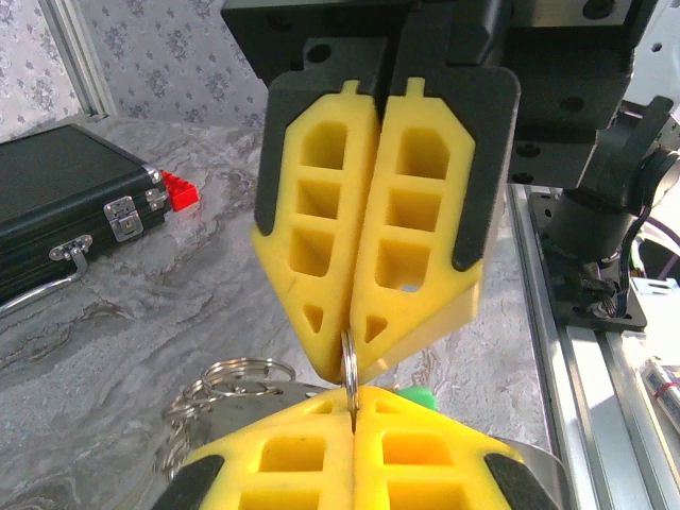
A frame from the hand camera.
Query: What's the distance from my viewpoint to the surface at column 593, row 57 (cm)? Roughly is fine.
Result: ~10 centimetres
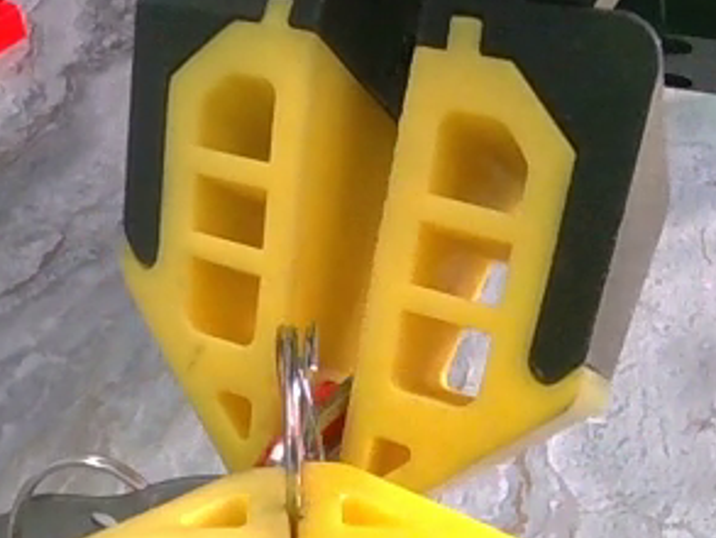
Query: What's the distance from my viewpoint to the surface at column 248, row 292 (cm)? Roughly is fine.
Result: ~13 centimetres
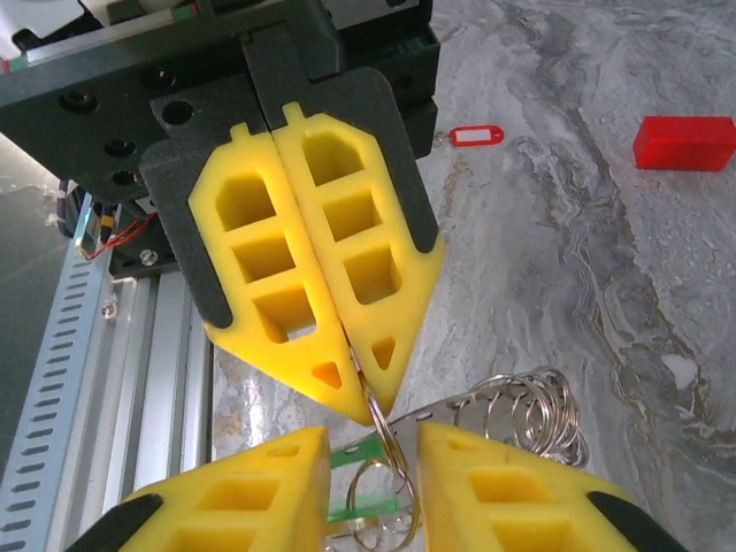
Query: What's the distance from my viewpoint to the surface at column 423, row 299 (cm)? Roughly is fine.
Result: ~9 centimetres
